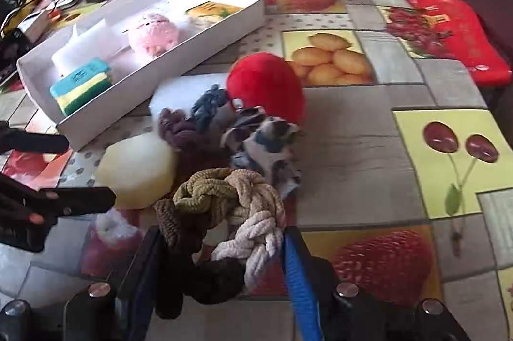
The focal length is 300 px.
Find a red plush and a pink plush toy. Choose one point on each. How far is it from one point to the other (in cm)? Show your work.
Red plush: pixel (263, 80), depth ≈ 21.3 cm
Pink plush toy: pixel (155, 34), depth ≈ 33.8 cm
Offset in the image plane ≈ 14.6 cm
Depth offset = 33.8 - 21.3 = 12.5 cm
Straight-line distance = √(offset in the image plane² + depth offset²) = √(14.6² + 12.5²) = 19.2 cm
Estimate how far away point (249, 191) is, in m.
0.121
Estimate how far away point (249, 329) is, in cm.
15.8
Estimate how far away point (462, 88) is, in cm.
24.6
